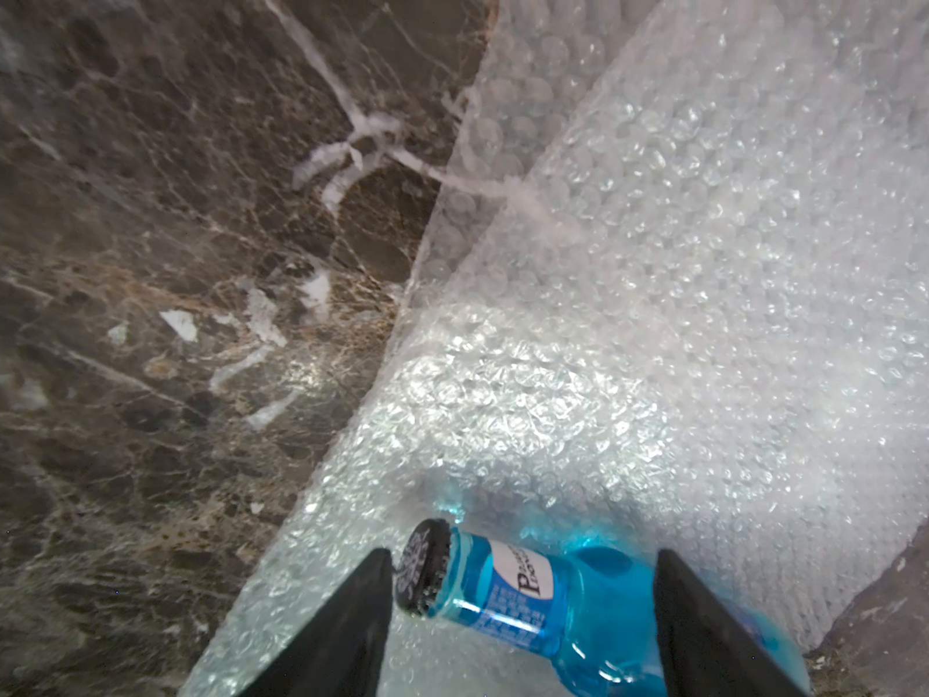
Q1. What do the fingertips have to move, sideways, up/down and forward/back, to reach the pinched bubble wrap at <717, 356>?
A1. 8.3 cm right, then 1.1 cm up, then 8.3 cm forward

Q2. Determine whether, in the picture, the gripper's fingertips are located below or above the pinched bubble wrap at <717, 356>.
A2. below

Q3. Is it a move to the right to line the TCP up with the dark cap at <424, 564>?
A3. no

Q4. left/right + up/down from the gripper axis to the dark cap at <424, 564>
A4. 3.1 cm left, then 2.6 cm down

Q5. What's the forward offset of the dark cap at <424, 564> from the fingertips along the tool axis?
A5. approximately 2.0 cm

